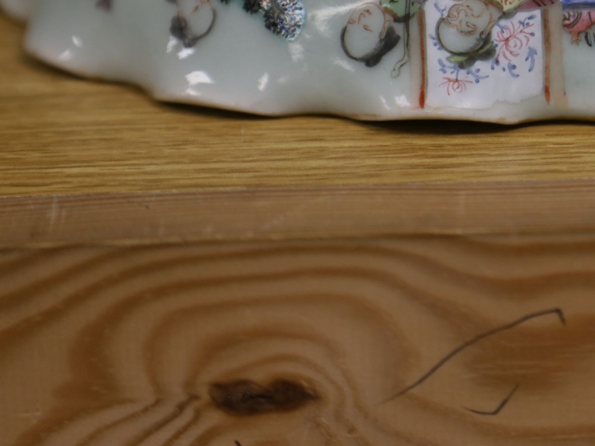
Depth estimate for the knot in wood, please.
(1) 0.320 m (2) 0.151 m
1
How big is the knot in wood along its longest side?
0.017 m
